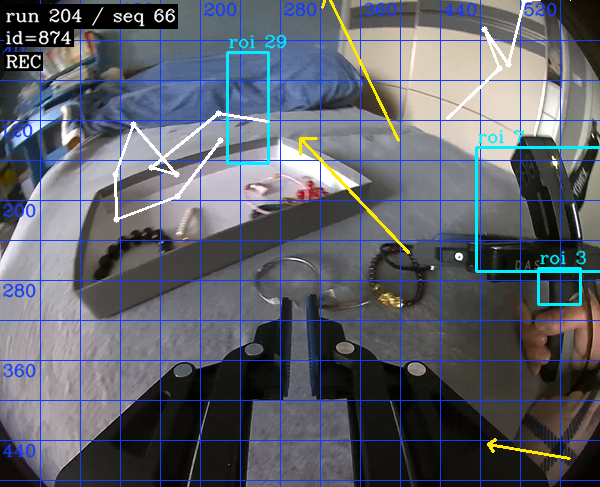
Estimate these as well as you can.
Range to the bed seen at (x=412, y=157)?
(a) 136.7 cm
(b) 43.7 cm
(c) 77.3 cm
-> b
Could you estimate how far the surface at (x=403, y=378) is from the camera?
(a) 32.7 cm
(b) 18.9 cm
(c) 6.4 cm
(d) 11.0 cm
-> c
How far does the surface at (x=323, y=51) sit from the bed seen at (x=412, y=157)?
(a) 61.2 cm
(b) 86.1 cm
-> b
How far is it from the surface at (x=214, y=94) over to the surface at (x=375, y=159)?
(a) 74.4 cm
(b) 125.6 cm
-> a
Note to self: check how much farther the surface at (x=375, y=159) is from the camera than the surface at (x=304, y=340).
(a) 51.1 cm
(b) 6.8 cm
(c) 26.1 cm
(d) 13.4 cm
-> c
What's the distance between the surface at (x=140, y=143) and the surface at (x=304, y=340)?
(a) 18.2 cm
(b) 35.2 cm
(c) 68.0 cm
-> c
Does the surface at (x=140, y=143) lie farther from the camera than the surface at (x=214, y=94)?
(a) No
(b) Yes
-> a
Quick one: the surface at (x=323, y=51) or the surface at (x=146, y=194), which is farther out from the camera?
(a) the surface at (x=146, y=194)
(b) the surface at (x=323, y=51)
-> b
